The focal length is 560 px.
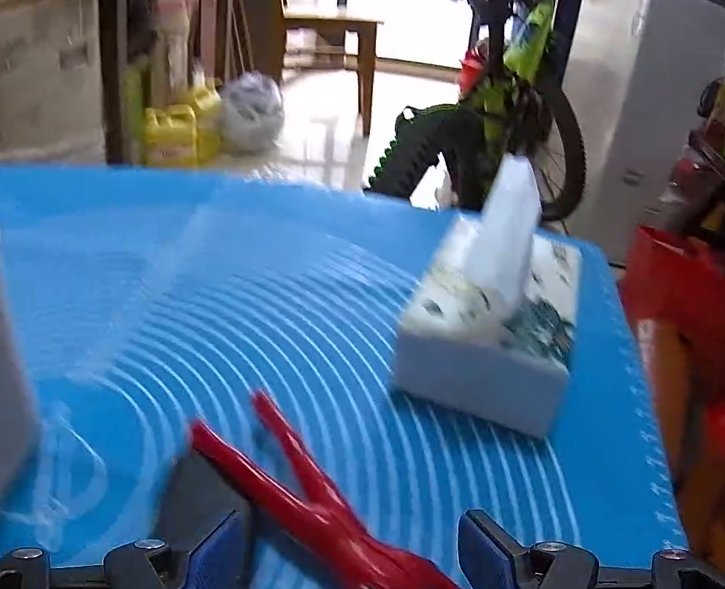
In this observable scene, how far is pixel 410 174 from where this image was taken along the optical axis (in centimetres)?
59.4

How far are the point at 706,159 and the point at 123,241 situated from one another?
3.425ft

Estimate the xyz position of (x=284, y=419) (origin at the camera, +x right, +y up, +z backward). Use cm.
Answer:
(-3.8, -5.9, -26.3)

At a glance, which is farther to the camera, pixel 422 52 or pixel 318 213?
pixel 422 52

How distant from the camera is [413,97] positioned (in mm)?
2549

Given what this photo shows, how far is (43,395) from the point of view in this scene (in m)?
0.28

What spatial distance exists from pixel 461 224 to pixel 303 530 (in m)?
0.23

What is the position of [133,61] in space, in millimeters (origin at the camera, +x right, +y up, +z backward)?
(-579, 627, -1287)

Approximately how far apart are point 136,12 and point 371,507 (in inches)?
54.95

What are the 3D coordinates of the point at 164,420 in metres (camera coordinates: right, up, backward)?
(-0.103, -0.063, -0.275)

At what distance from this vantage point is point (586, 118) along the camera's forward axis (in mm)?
1474

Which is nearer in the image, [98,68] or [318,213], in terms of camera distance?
[318,213]

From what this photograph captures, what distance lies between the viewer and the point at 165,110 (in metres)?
1.46

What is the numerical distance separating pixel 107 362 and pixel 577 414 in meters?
0.28

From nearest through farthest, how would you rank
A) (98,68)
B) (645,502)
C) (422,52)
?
(645,502)
(98,68)
(422,52)

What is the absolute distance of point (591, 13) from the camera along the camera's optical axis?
1.49m

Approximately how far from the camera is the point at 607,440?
29.3 centimetres

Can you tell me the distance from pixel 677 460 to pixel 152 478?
48.1 cm

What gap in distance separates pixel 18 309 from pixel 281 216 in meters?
0.22

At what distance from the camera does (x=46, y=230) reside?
0.43m

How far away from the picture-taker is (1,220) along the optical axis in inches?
17.47

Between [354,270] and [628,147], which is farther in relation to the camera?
[628,147]

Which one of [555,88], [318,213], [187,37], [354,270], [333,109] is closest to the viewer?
[354,270]
